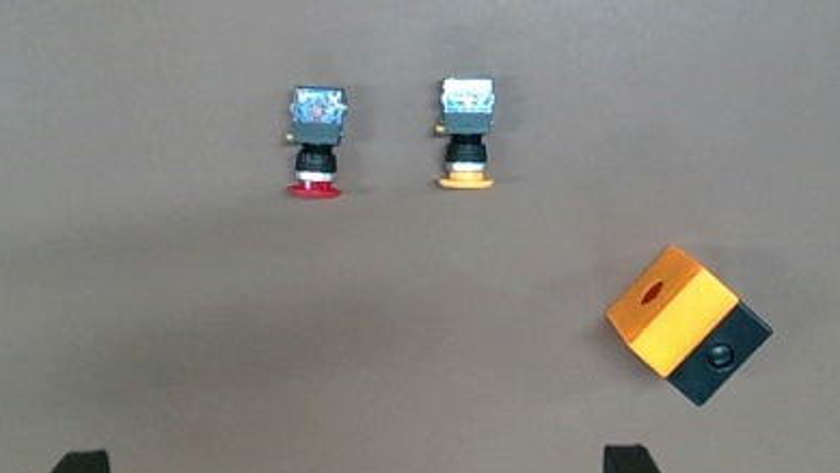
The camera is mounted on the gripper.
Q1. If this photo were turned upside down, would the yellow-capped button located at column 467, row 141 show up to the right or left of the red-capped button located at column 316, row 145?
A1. Left.

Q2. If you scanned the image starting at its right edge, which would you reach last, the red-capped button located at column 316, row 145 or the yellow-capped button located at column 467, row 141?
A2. The red-capped button.

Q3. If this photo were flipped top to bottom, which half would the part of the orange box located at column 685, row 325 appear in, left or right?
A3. Right.

